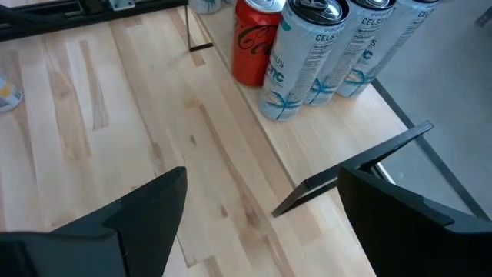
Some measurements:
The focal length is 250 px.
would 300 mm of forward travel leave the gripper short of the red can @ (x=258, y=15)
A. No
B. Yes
A
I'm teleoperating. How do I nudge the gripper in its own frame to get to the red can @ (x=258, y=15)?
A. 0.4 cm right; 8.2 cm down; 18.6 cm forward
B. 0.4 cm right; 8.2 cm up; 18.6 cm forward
B
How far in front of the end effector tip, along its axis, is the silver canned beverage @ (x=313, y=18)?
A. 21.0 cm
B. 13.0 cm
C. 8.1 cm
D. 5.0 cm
B
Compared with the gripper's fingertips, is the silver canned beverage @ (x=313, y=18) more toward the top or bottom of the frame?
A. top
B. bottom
A
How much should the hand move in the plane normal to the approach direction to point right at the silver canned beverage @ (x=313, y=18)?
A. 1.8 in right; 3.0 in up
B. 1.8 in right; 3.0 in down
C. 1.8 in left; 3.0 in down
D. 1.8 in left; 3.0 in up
A
